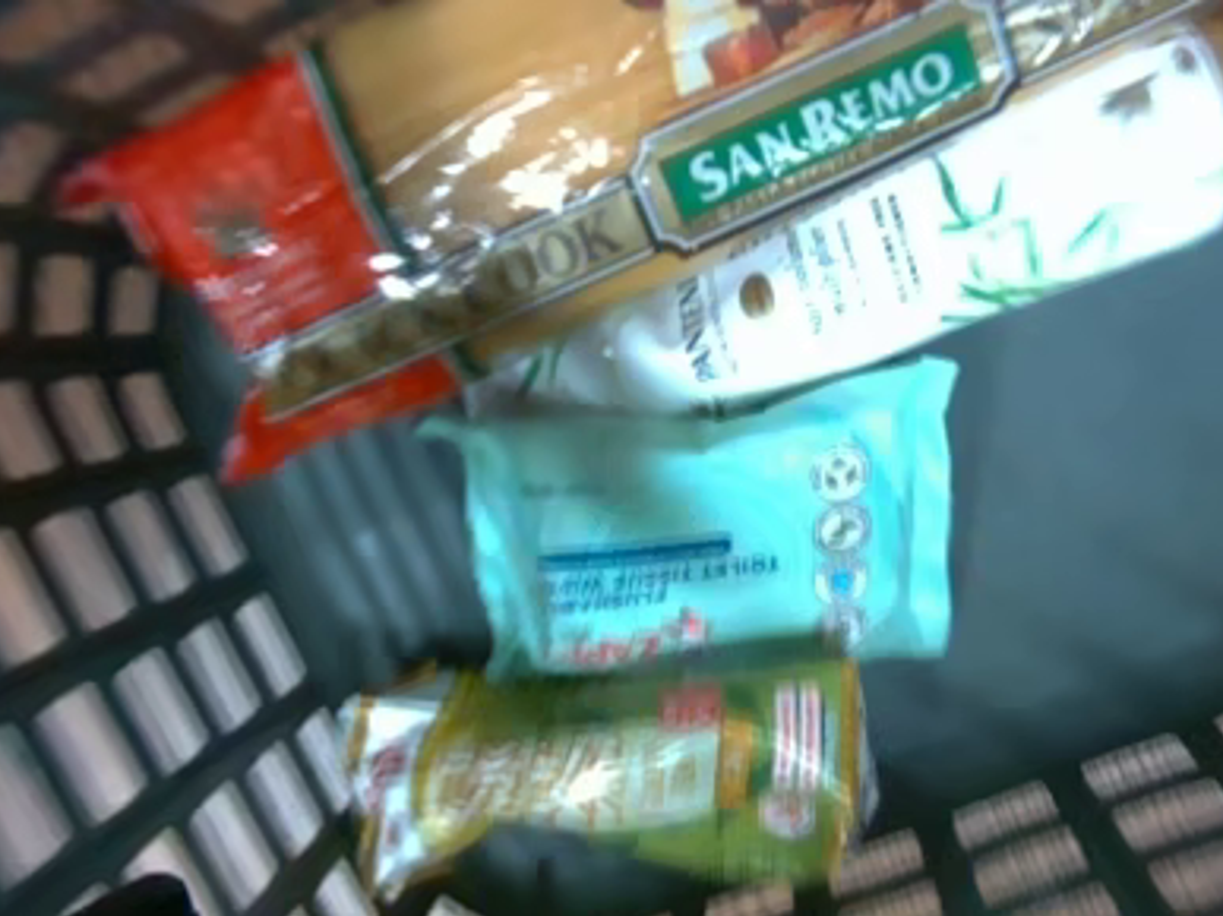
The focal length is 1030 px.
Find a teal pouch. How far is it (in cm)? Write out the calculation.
Position in the image: (677, 535)
Endpoints: (473, 529), (950, 507)
Size in pixels = sqrt((950 - 473)^2 + (529 - 507)^2) = 478 px
Physical size: about 12.0 cm
Depth = focal length * physical size / size in pixels = 1030 * 12.0 / 478 = 25.9 cm
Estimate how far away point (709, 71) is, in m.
0.206
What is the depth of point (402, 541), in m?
0.287
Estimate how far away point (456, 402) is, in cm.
25.4
